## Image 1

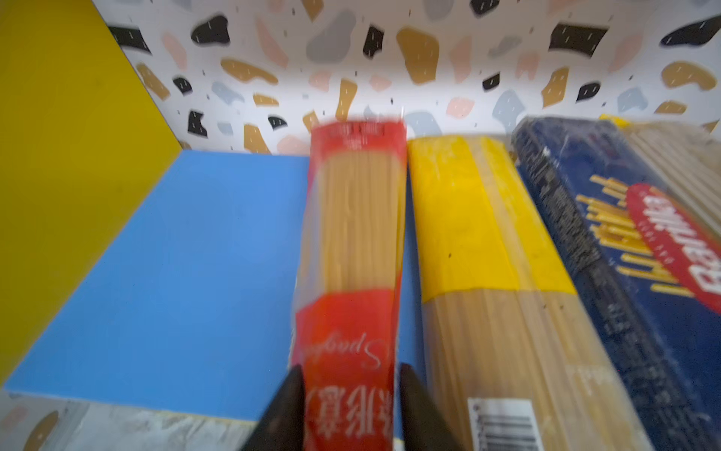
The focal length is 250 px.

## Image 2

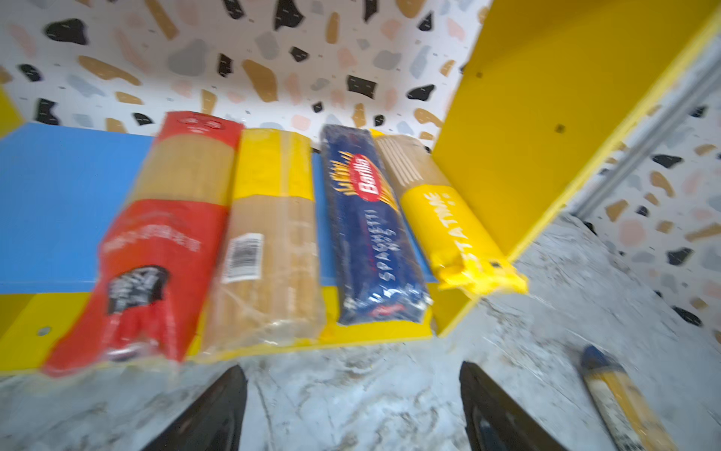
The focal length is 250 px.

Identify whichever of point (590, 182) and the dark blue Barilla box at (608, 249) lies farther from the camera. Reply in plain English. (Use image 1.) Point (590, 182) is further away.
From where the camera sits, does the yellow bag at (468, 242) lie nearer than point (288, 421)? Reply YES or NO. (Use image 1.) NO.
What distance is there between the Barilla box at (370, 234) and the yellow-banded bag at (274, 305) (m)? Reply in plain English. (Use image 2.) Around 0.087 m.
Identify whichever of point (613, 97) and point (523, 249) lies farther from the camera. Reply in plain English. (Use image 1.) It would be point (613, 97).
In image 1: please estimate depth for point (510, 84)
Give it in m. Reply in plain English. Close to 0.297 m.
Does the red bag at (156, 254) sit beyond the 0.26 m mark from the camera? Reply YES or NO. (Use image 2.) NO.
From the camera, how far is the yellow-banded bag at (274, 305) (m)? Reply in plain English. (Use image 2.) It's 0.160 m away.
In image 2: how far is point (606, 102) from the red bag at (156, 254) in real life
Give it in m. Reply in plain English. Around 0.304 m.
